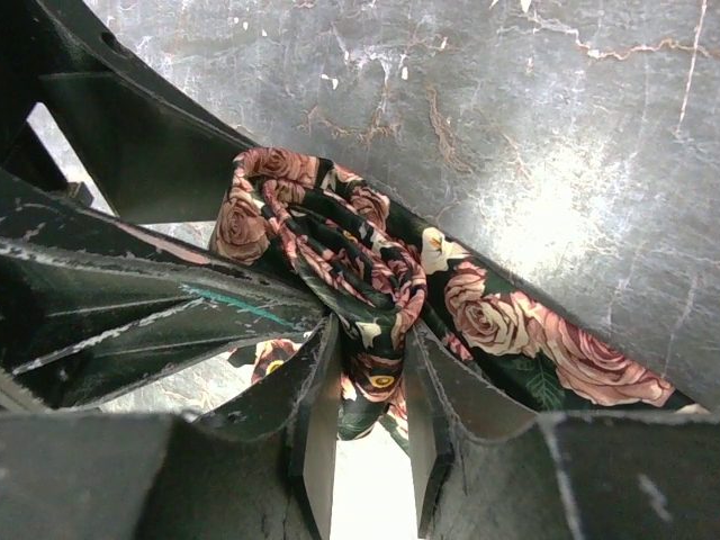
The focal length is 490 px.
**Of pixel x=314, y=266 and pixel x=360, y=179, which one is farther from the camera? Answer in a sentence.**
Given pixel x=360, y=179 and pixel x=314, y=266, the farther one from the lens is pixel x=360, y=179.

**depth from camera for pixel x=150, y=154
Answer in millimeters. A rough figure will do. Answer in a sentence.**
The camera sees pixel x=150, y=154 at a depth of 159 millimeters.

**Where along the depth axis is pixel x=249, y=286, counting from the camera, in millimeters? A rough figure will do. Answer in a sentence.**
Relative to the camera, pixel x=249, y=286 sits at a depth of 130 millimeters.

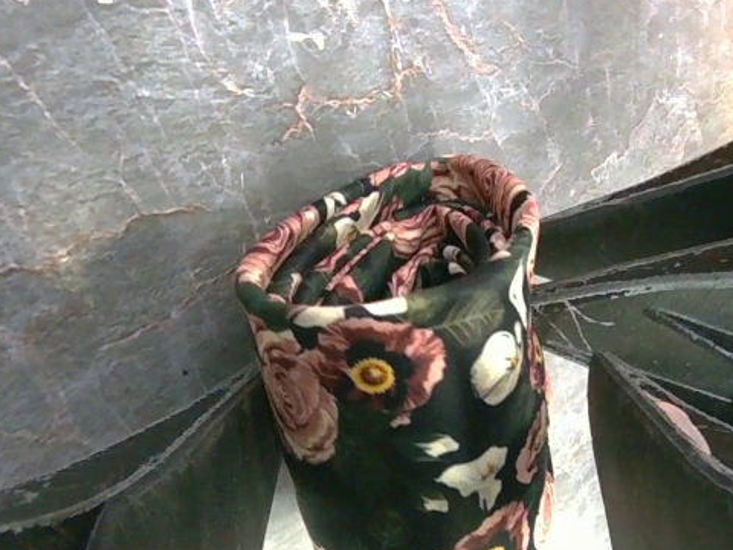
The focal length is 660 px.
**Of pixel x=628, y=379 and pixel x=455, y=58, which one is farther from the camera? Answer in a sentence.**
Given pixel x=455, y=58 and pixel x=628, y=379, the farther one from the lens is pixel x=455, y=58.

**depth from camera for pixel x=501, y=268
Answer in millimeters. A rough figure will do. Answer in a sentence.**
The camera sees pixel x=501, y=268 at a depth of 108 millimeters.

**Where along the depth axis is pixel x=321, y=119, counting from the camera, in millimeters? A rough figure will do. Answer in a sentence.**
Relative to the camera, pixel x=321, y=119 sits at a depth of 157 millimeters.

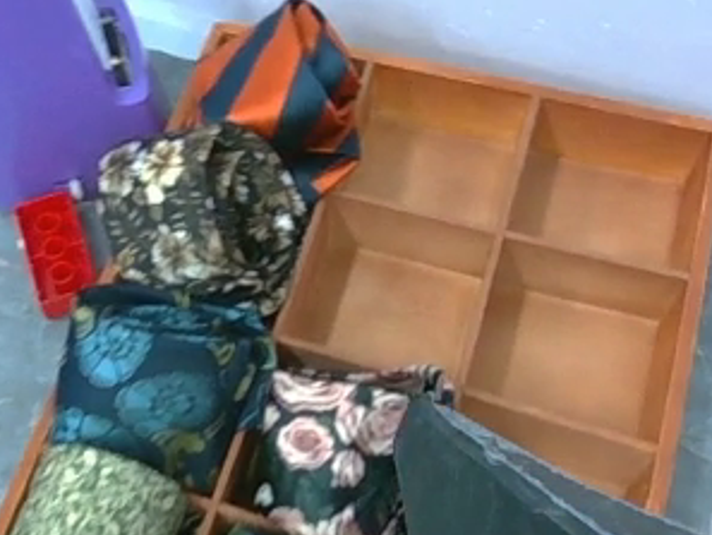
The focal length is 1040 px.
**Of pixel x=49, y=197 and pixel x=276, y=401, which one is farther from the camera? Answer in a sentence.**
Given pixel x=276, y=401 and pixel x=49, y=197, the farther one from the lens is pixel x=49, y=197.

**depth from camera for pixel x=197, y=469
Answer in millimeters. A rough figure will do. Answer in a sentence.**
The camera sees pixel x=197, y=469 at a depth of 441 millimeters.

**Where along the depth axis is pixel x=372, y=13, counting from the camera, in millimeters? A rough figure will do. Answer in a sentence.**
Relative to the camera, pixel x=372, y=13 sits at a depth of 577 millimeters.

